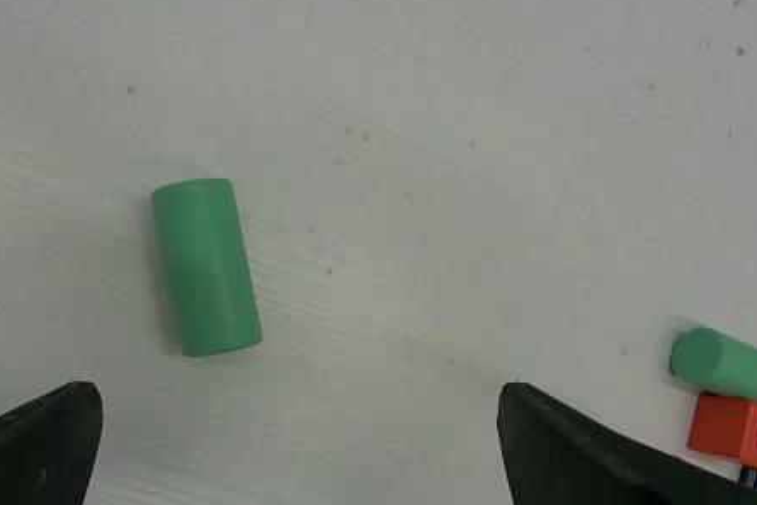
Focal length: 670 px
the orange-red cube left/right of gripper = Right
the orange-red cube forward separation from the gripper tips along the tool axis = 0.095 metres
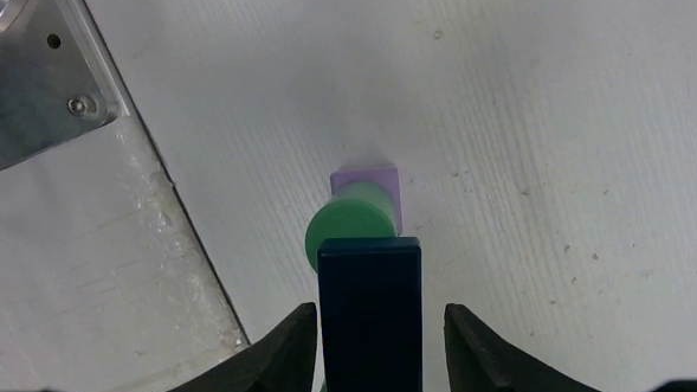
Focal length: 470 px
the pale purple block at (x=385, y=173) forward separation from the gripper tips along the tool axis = 0.084 metres
